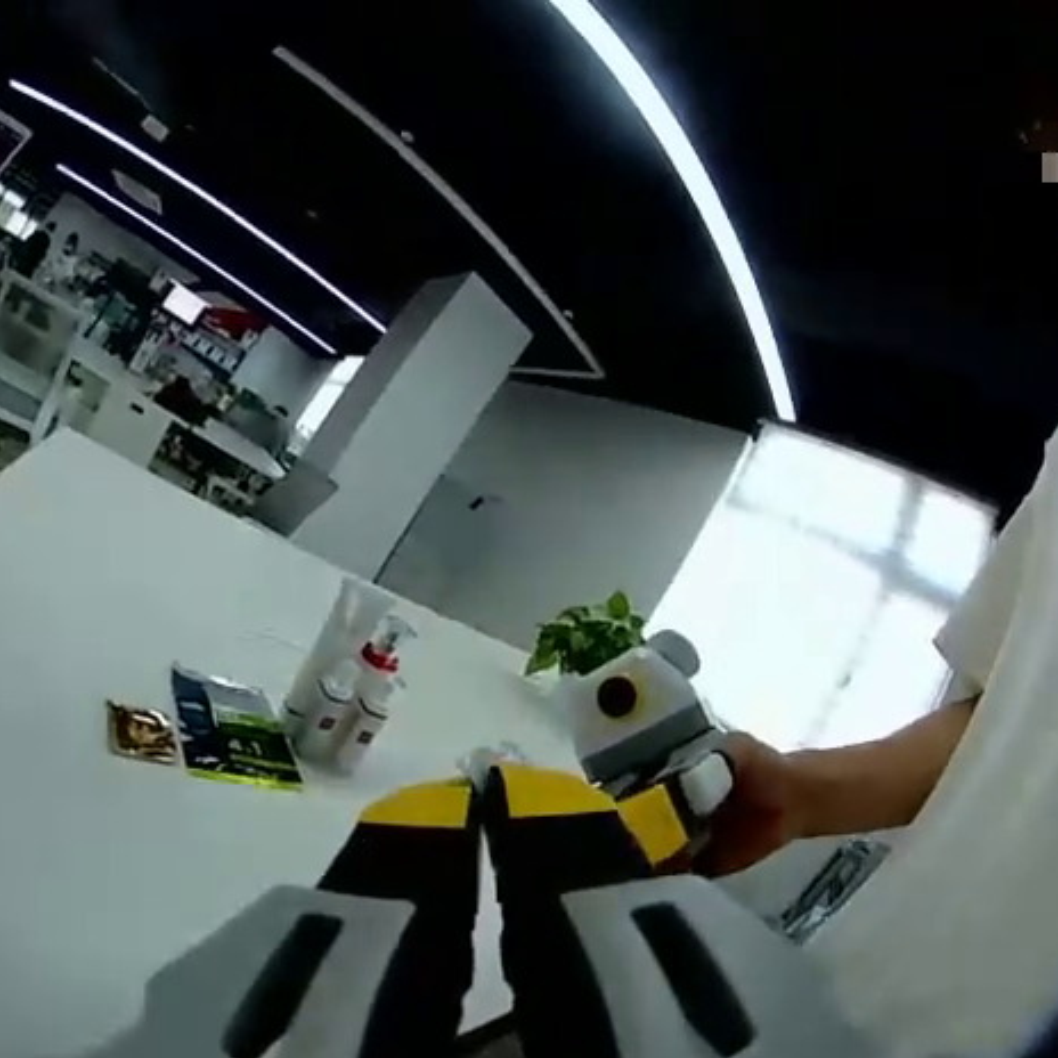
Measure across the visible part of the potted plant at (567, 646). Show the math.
Actual size ~ 36.6 cm
Endpoints: (526, 670), (633, 609)
Size in the image = sqrt((633 - 526)**2 + (670 - 609)**2) = 123 px
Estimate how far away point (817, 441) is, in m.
2.40
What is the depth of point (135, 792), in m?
0.24
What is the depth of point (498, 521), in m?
3.71
